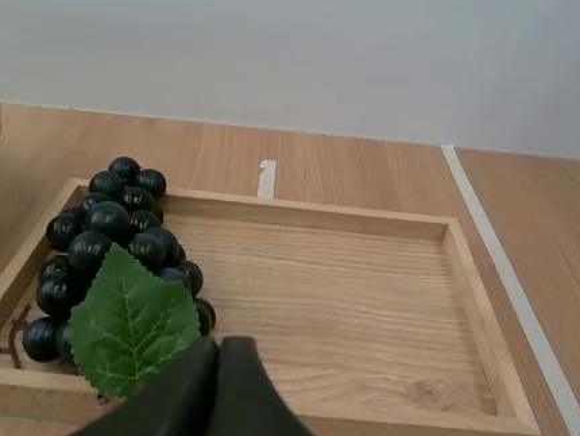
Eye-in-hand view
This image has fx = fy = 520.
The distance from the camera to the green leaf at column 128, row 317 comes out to 0.218 meters.
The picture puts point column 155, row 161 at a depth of 0.420 meters.
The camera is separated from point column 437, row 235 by 0.351 meters.
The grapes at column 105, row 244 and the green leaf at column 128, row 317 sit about 0.037 meters from each other.
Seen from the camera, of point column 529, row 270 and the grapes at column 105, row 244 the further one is point column 529, row 270.
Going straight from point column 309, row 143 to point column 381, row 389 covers 0.263 meters.
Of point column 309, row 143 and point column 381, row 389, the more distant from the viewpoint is point column 309, row 143.
